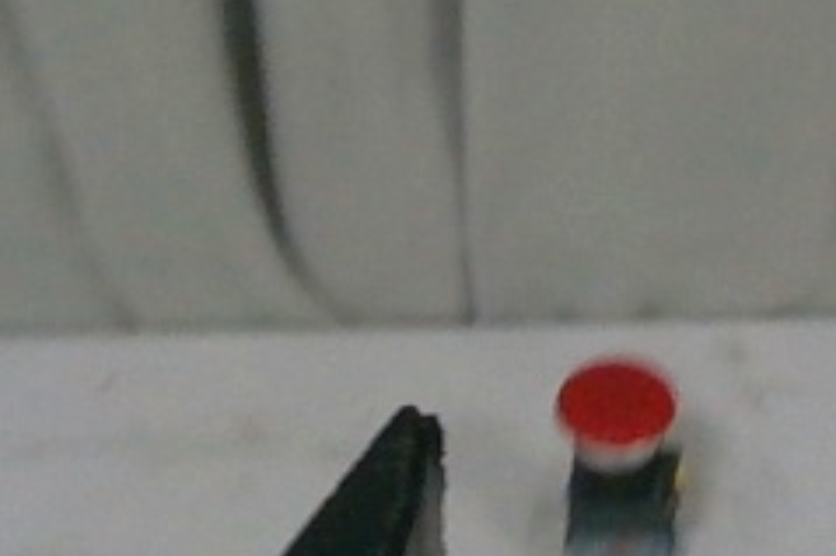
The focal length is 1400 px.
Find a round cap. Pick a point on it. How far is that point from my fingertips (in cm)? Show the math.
Where the fingertips would meet: pixel (670, 424), depth ≈ 10.0 cm
Round cap: pixel (617, 407), depth ≈ 43.1 cm
Forward = object depth - fingertip depth = 43.1 - 10.0 = 33.1 cm
Right of the fingertips ≈ 0.9 cm
Down from the fingertips ≈ 6.9 cm
Straight-line distance = √(forward² + right² + down²) = √(33.1² + 0.9² + 6.9²) = 33.8 cm
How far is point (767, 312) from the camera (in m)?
0.563
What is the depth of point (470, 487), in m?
0.503
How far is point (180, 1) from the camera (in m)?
0.451
